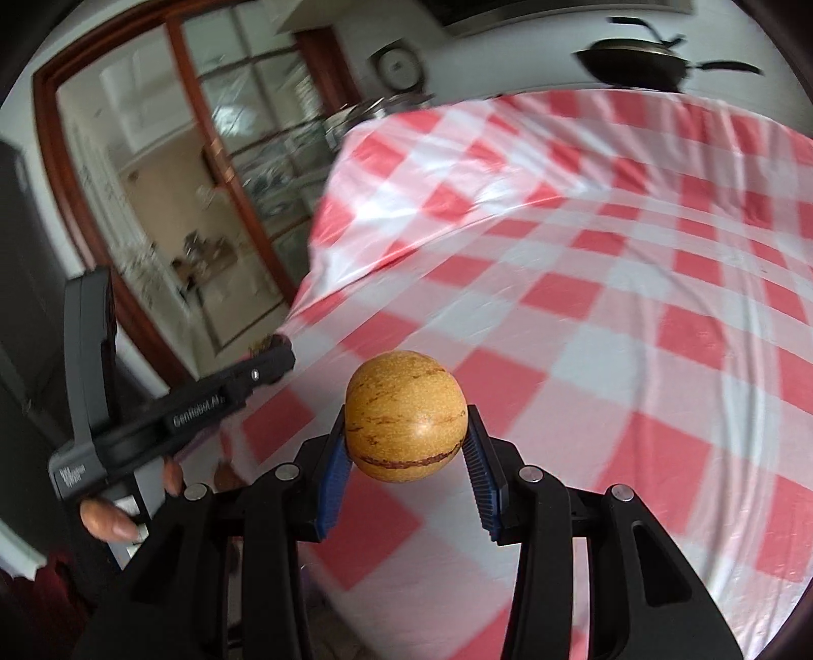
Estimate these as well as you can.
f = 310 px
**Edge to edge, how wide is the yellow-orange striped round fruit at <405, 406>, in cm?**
approximately 4.0 centimetres

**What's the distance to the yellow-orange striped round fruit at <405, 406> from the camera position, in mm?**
approximately 94 millimetres

